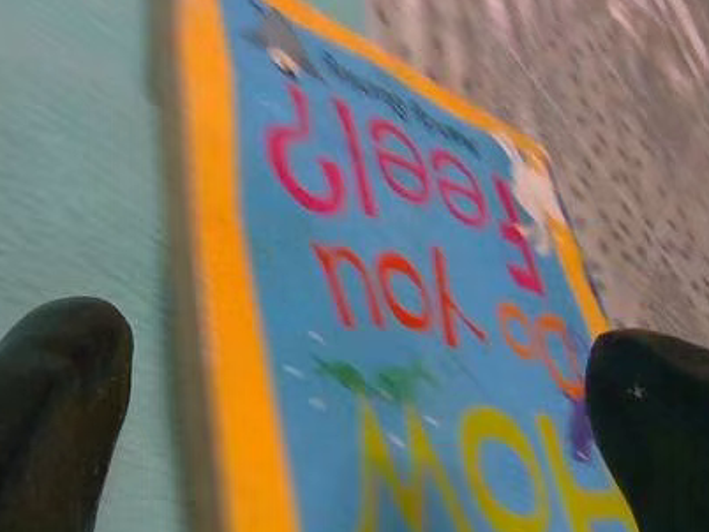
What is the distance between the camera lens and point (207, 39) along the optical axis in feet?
0.526

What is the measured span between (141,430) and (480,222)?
0.126 m

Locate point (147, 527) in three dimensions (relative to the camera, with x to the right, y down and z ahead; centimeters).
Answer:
(-3.1, 3.9, 10.4)

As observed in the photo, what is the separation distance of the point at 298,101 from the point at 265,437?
0.088 metres

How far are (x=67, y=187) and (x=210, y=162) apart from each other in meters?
0.030

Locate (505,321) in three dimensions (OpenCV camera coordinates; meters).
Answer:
(0.040, 0.015, 0.191)

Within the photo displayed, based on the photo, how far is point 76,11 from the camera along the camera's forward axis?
0.470 feet

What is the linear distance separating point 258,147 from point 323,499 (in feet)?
0.246

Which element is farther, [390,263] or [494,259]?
[494,259]

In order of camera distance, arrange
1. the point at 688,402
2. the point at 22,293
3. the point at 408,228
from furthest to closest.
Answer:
the point at 408,228, the point at 22,293, the point at 688,402

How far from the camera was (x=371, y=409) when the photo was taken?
5.41 inches

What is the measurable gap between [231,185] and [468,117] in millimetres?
121

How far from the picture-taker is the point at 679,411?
0.082 metres

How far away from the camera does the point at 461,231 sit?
19.8 centimetres

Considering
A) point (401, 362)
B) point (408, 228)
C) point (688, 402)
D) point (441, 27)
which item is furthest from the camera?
point (441, 27)

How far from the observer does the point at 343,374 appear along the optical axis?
13.7 centimetres

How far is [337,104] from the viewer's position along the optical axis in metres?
0.185

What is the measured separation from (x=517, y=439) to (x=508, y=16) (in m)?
0.209

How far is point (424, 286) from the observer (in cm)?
17.1

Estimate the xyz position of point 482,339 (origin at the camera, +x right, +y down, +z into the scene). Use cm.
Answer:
(3.2, 1.8, 17.9)

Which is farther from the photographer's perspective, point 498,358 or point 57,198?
point 498,358

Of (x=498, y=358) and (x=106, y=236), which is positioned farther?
(x=498, y=358)

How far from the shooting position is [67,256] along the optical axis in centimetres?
11.5
